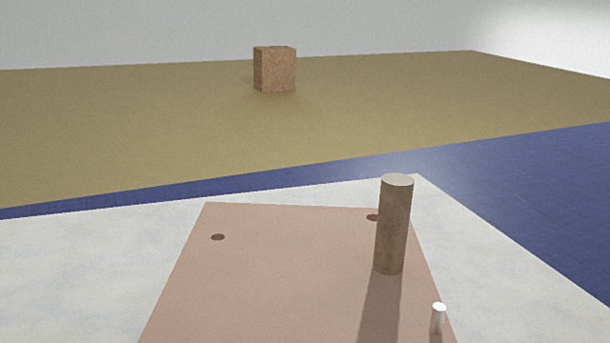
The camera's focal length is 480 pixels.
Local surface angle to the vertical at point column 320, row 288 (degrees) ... 90°
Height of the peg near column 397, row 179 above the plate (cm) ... 7 centimetres
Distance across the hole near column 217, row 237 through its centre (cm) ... 1 centimetre
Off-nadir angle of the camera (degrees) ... 68°
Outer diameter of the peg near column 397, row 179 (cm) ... 2 centimetres
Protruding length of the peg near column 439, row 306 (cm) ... 2 centimetres
